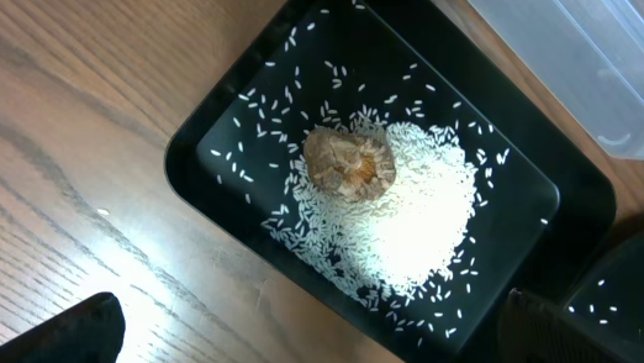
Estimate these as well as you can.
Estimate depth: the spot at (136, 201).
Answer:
25.2 centimeters
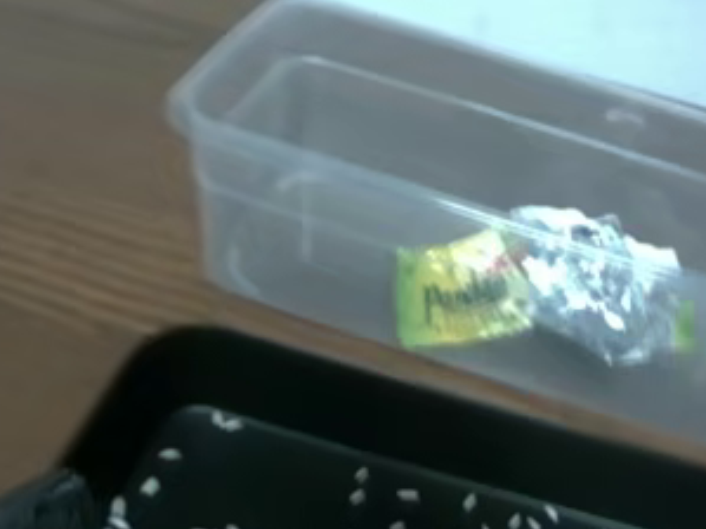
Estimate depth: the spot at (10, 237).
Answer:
39.1 centimeters
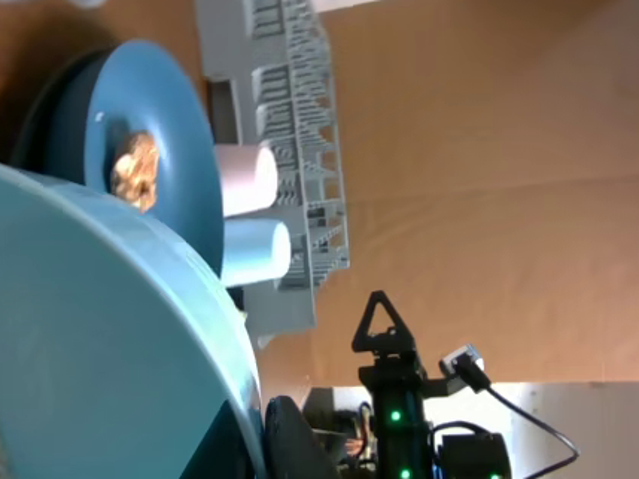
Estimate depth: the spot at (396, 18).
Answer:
101.9 centimeters
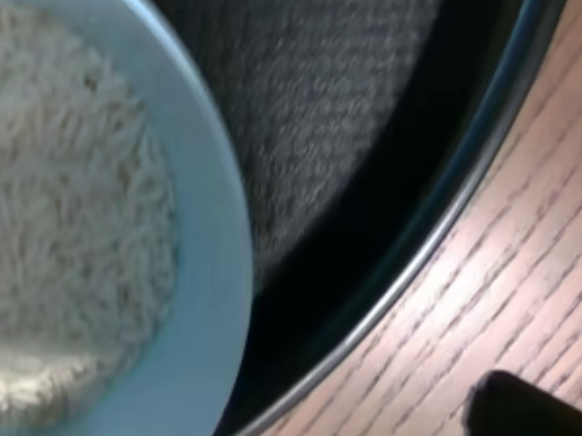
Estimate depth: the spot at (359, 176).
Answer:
14.6 centimeters
